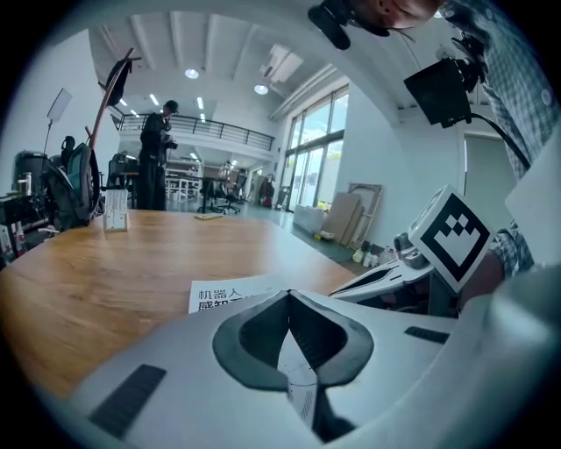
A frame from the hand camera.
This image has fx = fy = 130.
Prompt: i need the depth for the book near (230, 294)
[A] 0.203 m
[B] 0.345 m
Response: A

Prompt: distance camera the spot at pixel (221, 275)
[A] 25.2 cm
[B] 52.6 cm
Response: A

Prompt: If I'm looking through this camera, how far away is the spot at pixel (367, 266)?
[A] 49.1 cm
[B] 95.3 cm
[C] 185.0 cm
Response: C

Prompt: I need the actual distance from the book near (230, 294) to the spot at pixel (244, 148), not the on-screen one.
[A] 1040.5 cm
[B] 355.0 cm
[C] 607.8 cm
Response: C

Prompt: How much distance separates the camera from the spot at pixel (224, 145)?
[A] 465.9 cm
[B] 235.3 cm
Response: A

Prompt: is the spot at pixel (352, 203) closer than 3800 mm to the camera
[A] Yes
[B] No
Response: A

